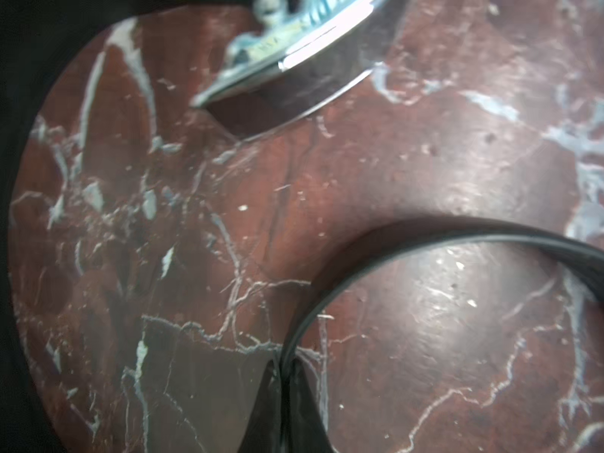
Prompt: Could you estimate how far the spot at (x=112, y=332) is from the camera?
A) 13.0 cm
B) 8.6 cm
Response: A

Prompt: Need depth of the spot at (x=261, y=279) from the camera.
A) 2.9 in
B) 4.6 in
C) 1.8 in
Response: B

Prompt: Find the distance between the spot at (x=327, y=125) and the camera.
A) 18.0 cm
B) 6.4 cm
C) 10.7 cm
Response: C

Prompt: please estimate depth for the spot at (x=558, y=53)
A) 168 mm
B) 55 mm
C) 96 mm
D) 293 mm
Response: C

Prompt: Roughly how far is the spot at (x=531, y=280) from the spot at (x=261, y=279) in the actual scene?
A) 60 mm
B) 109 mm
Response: B

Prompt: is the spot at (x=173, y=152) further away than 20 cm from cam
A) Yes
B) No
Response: B

